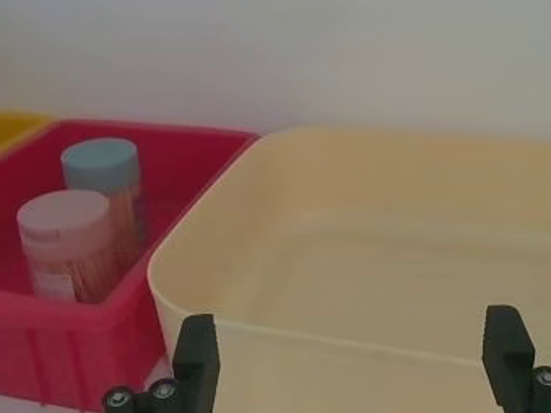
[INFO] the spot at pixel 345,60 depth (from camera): 0.484 m
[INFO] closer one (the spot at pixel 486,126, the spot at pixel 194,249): the spot at pixel 194,249
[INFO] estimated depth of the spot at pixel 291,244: 0.475 m
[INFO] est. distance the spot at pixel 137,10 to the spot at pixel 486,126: 0.291 m
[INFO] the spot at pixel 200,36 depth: 0.513 m
